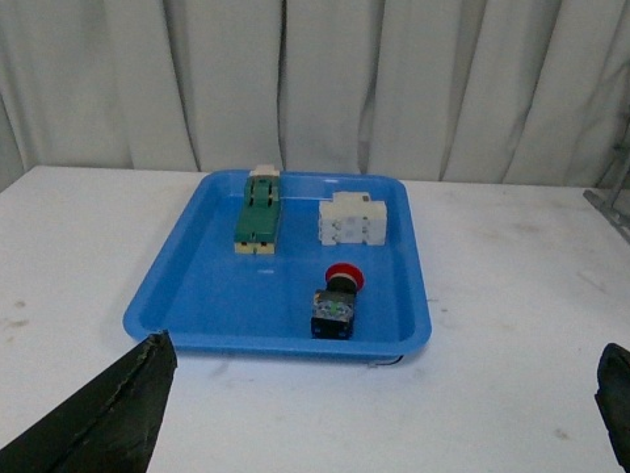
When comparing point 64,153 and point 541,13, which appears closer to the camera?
point 541,13

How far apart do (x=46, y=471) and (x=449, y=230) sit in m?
0.60

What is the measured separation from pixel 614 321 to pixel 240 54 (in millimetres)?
509

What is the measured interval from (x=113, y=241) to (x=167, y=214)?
3.02 inches

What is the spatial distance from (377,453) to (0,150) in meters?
0.63

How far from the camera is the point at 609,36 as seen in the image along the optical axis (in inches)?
23.79

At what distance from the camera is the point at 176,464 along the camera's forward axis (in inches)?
14.38

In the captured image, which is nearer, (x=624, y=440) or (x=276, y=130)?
(x=624, y=440)

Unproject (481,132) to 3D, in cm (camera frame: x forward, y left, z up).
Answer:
(69.3, -22.3, 14.0)

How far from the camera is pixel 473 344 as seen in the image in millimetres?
468

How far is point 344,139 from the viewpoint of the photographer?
0.71 metres

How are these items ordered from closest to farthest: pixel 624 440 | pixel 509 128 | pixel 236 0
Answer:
pixel 624 440, pixel 236 0, pixel 509 128

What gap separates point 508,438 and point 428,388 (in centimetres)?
7.0

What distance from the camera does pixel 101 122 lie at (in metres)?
0.71

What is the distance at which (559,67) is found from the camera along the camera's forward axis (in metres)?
0.63

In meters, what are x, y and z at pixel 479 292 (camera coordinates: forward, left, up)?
(0.533, -0.169, -0.057)

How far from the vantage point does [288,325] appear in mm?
488

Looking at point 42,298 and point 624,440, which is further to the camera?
point 42,298

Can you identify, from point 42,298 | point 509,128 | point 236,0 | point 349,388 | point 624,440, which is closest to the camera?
point 624,440

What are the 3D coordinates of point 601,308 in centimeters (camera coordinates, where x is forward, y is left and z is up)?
(51.3, -28.6, -7.1)

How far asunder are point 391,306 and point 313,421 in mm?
154

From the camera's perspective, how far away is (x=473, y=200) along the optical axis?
2.308 ft

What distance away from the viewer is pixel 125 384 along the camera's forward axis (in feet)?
0.27
